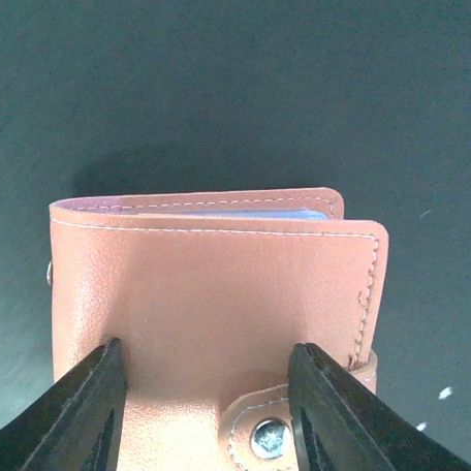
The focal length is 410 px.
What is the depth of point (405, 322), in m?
0.124
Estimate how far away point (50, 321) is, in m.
0.106
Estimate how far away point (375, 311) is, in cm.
9.5
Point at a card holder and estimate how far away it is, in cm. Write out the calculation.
Position in the image: (211, 282)
Edge pixels: (52, 333), (374, 327)
Size in the image = sqrt((374 - 52)^2 + (333 - 327)^2) = 322 px
Real size ≈ 7.6 cm
Distance from the camera = focal length * real size / size in the image = 410 * 7.6 / 322 = 9.7 cm
